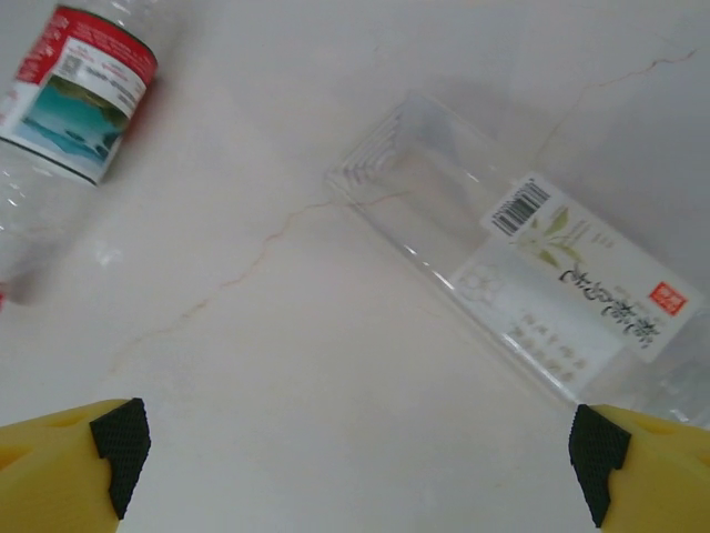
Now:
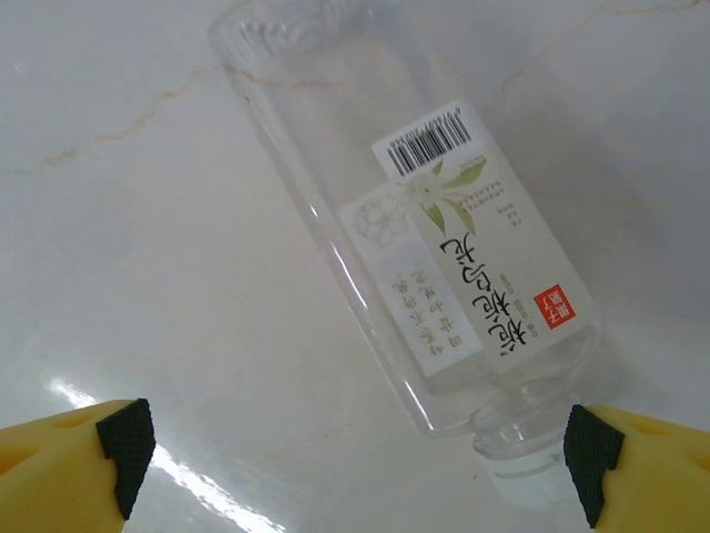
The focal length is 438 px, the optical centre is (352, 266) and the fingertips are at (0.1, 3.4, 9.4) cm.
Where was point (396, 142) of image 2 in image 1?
[496, 214]
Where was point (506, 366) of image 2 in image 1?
[652, 356]
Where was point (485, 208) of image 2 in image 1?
[581, 241]
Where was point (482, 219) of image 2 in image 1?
[582, 250]
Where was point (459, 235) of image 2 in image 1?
[571, 267]
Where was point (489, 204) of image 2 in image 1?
[583, 238]
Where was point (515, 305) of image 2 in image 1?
[637, 306]
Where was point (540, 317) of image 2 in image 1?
[660, 309]
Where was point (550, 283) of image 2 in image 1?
[656, 282]
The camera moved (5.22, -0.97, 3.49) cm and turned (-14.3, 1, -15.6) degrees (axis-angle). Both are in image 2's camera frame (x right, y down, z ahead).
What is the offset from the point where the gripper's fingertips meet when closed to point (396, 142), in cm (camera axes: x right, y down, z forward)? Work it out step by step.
Match in image 1: (496, 214)
Lens distortion: small
Without the rotation = (496, 214) rotated by (14.3, -1, 15.6) degrees = (519, 142)
Disparity in x = 519 − 396 = 123 px
Pixels from centre = 519 − 352 = 167 px
Depth = (focal length × move right − pixels from centre × move ahead) / disparity = (438 × 5.22 − 167 × 3.49) / 123 = (2286.36 − 582.83) / 123 = 1703.53 / 123 = 13.8 cm
Right of the camera = (x − centre x) × depth / focal length = (396 − 352) × 13.8 / 438 = 1.4 cm
Down from the camera = (y − centre y) × depth / focal length = (142 − 266) × 13.8 / 438 = -3.9 cm
From the fingertips = (right, down, depth) − fingertips = (1.4, -3.9, 13.8) − (0.1, 3.4, 9.4) = (1.3, -7.3, 4.4) cm
If I closed now, would that point be between the fingertips? no
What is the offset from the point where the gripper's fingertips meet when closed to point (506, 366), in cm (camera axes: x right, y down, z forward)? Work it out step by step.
Match in image 1: (652, 356)
Lens distortion: small
Without the rotation = (652, 356) rotated by (14.3, -1, 15.6) degrees = (610, 318)
Disparity in x = 610 − 506 = 104 px
Pixels from centre = 610 − 352 = 258 px
Depth = (focal length × move right − pixels from centre × move ahead) / disparity = (438 × 5.22 − 258 × 3.49) / 104 = (2286.36 − 900.42) / 104 = 1385.94 / 104 = 13.3 cm
Right of the camera = (x − centre x) × depth / focal length = (506 − 352) × 13.3 / 438 = 4.7 cm
Down from the camera = (y − centre y) × depth / focal length = (366 − 266) × 13.3 / 438 = 3.0 cm
From the fingertips = (right, down, depth) − fingertips = (4.7, 3.0, 13.3) − (0.1, 3.4, 9.4) = (4.6, -0.4, 3.9) cm
If I closed now, would that point be between the fingertips? no
